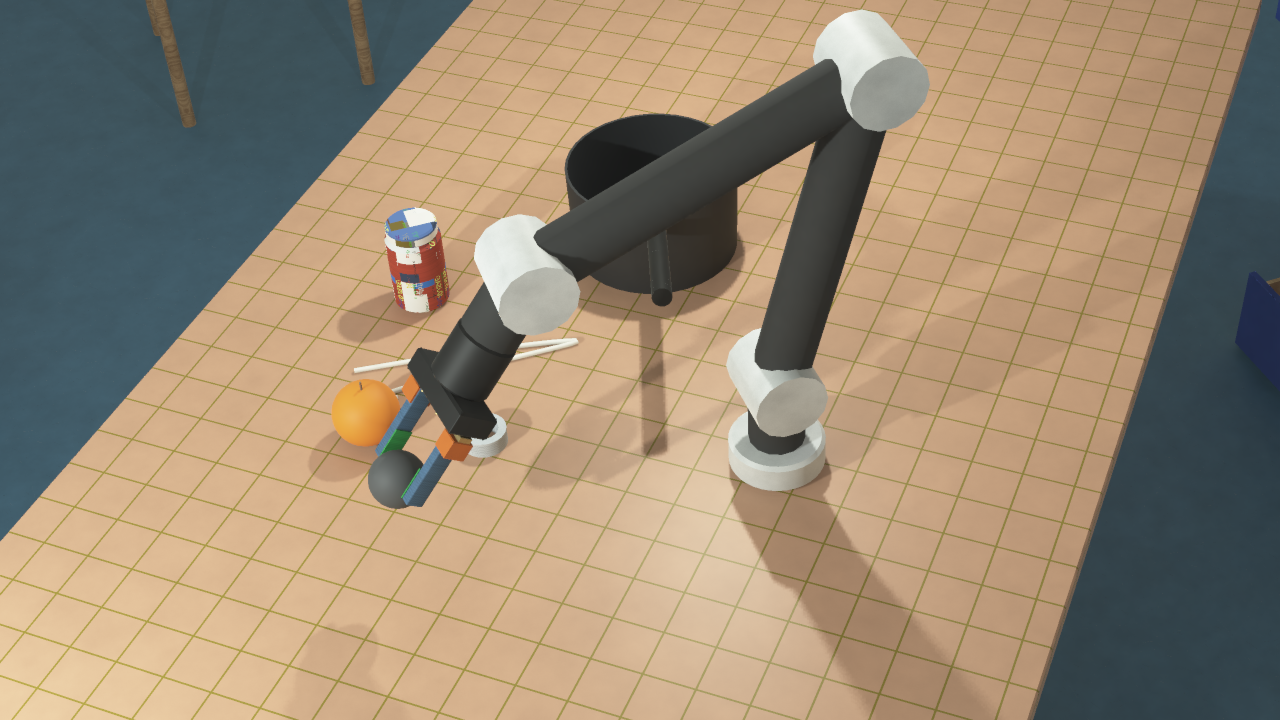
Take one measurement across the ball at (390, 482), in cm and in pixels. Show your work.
Real span ≈ 5.4 cm
Edge pixels: (383, 504), (402, 450)
Span in the image = √((402 − 383)² + (504 − 450)²) = 57 px
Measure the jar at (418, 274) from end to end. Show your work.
Real span ≈ 12.1 cm
Edge pixels: (407, 208), (425, 311)
Span in the image = √((425 − 407)² + (311 − 208)²) = 105 px
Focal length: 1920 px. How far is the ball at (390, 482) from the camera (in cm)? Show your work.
Depth = focal length × real span ÷ span in the image = 1920 × 5.4 ÷ 57 = 181.9 cm
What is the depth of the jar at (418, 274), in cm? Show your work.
Depth = focal length × real span ÷ span in the image = 1920 × 12.1 ÷ 105 = 221.3 cm
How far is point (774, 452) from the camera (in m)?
1.95
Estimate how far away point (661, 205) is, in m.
1.71
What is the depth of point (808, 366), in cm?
189.1
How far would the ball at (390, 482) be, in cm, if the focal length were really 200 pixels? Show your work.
Depth = focal length × real span ÷ span in the image = 200 × 5.4 ÷ 57 = 18.9 cm
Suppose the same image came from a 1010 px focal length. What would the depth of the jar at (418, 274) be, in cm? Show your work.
Depth = focal length × real span ÷ span in the image = 1010 × 12.1 ÷ 105 = 116.4 cm
